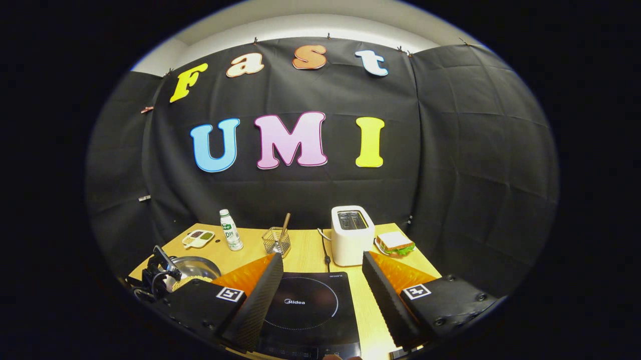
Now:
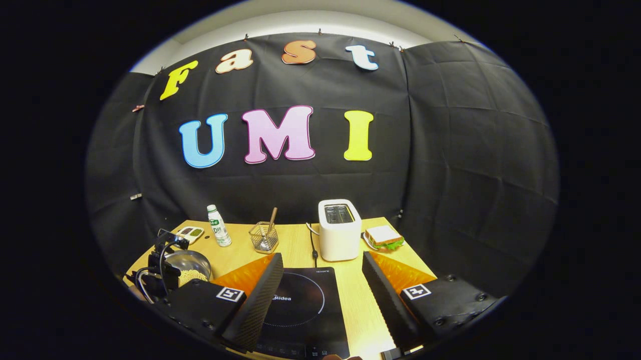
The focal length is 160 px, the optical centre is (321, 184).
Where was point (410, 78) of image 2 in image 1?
[419, 83]
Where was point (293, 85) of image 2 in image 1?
[305, 91]
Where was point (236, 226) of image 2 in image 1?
[248, 230]
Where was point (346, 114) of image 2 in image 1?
[358, 120]
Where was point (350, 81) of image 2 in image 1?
[361, 87]
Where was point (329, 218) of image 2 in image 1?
[342, 224]
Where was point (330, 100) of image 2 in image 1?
[341, 106]
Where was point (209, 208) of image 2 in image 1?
[222, 212]
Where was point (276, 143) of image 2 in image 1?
[288, 149]
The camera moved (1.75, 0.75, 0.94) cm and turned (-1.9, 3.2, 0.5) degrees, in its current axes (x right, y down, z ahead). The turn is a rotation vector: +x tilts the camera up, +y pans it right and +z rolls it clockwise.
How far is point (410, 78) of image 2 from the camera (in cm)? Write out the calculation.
Same point in image 1: (419, 83)
Lens distortion: too large to triangulate
Estimated depth ≈ 73.1 cm
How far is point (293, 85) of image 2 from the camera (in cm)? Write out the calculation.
Same point in image 1: (305, 91)
Lens distortion: too large to triangulate
Estimated depth ≈ 69.5 cm
